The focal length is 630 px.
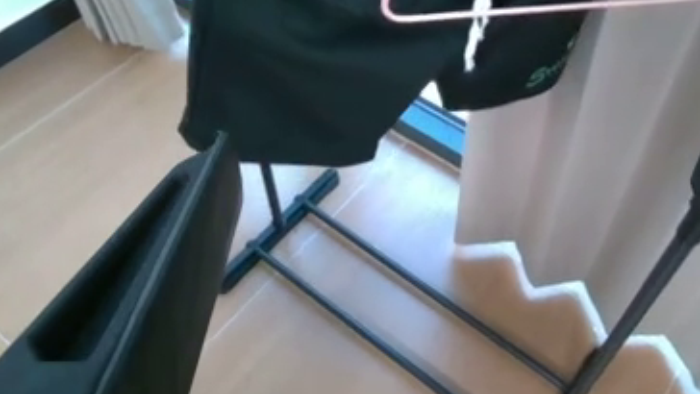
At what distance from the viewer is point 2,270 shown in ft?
4.88

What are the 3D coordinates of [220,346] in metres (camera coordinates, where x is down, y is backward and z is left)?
(0.316, -1.361, 0.268)

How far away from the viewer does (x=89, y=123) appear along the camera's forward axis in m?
1.73

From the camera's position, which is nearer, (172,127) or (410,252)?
(410,252)

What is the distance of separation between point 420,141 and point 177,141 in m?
0.62

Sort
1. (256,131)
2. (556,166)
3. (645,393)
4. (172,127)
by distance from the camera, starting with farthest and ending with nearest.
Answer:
1. (172,127)
2. (645,393)
3. (556,166)
4. (256,131)

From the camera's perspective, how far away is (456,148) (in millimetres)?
1538

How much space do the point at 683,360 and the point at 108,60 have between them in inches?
65.99

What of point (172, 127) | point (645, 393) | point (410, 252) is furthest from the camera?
point (172, 127)

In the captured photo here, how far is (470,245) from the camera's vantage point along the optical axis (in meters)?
1.45

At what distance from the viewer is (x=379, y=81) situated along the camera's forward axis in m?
0.70

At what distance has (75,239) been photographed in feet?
4.99

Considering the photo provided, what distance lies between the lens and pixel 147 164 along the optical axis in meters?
1.63

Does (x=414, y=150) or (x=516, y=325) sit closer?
(x=516, y=325)

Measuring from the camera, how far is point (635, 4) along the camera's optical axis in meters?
0.71

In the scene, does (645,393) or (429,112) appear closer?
(645,393)

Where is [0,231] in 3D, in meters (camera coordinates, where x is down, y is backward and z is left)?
(0.080, -1.546, 0.802)

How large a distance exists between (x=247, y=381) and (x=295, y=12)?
0.90 m

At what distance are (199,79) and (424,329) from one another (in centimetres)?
81.2

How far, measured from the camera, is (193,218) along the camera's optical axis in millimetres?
132

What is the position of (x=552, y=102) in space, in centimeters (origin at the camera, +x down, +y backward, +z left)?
(-15.3, -98.2, -32.9)

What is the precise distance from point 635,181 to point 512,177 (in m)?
0.24

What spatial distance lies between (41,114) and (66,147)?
0.500ft
